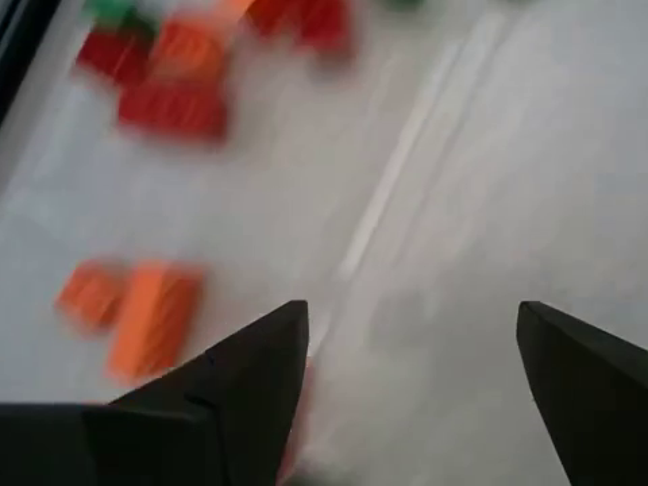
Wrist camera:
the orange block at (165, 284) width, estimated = 3.8 centimetres
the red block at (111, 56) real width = 2.7 centimetres
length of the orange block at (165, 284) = 6.3 centimetres
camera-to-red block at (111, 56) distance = 25.5 centimetres
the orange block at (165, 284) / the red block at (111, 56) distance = 14.1 centimetres
